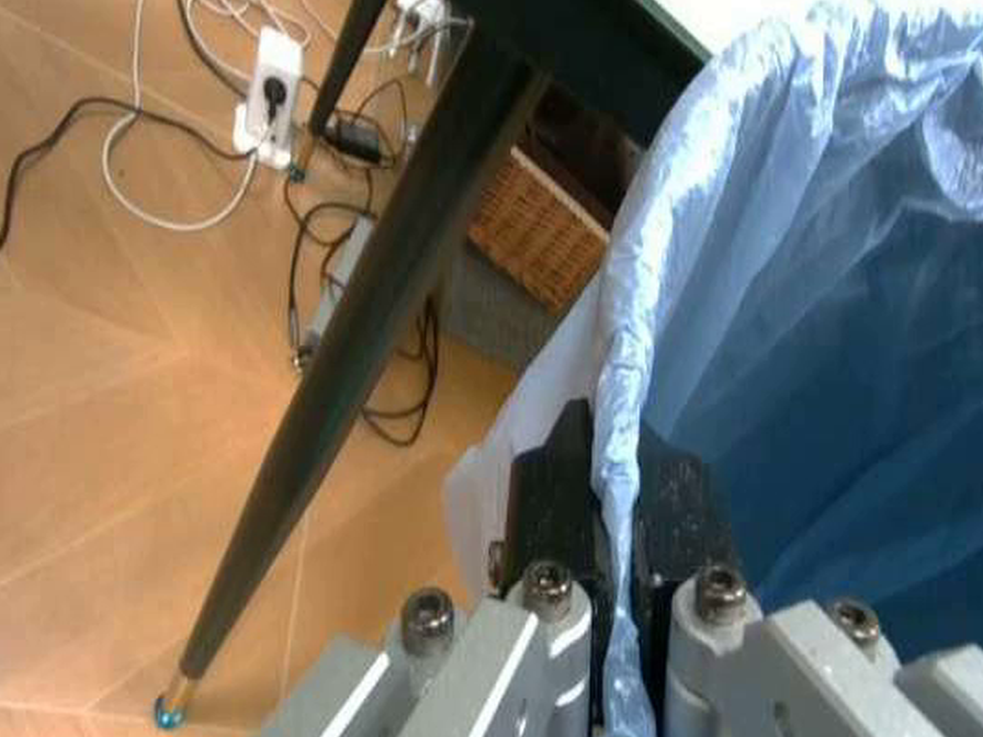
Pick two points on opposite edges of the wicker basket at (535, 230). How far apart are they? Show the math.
Physical size ≈ 17.9 cm
Endpoints: (501, 269), (569, 194)
Apparent size = √((569 − 501)² + (269 − 194)²) = 101 px
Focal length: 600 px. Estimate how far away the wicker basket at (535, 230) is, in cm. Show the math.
Depth = focal length × physical size ÷ apparent size = 600 × 17.9 ÷ 101 = 106.3 cm
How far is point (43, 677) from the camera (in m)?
0.632
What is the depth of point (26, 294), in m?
0.774
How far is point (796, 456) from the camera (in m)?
0.216
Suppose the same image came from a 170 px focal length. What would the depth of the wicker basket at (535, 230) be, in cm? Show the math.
Depth = focal length × physical size ÷ apparent size = 170 × 17.9 ÷ 101 = 30.1 cm
